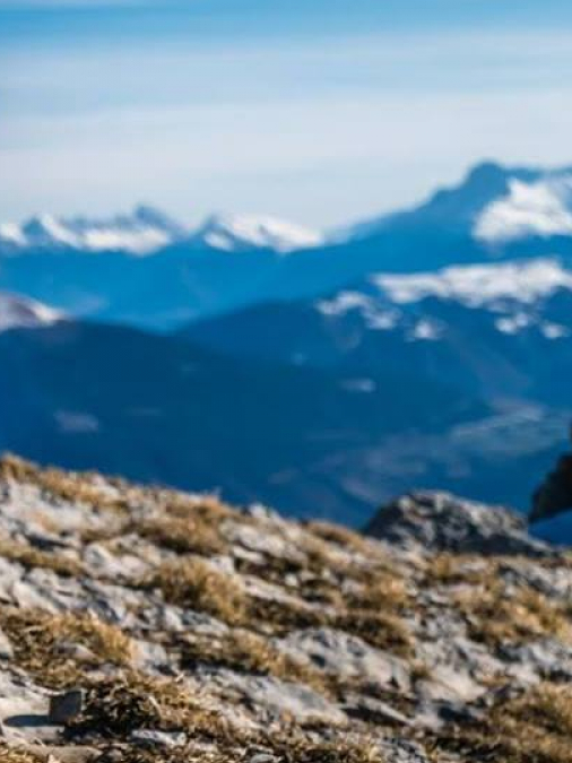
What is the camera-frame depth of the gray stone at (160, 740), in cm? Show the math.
Opposite edges: (129, 736), (185, 742)
Physical span parallel to the image plane: about 37.9 cm
Apparent span = sqrt((185 - 129)^2 + (742 - 736)^2) = 56 px
Focal length: about 1290 px
Distance = focal length * physical span / apparent span = 1290 * 37.9 / 56 = 873.1 cm
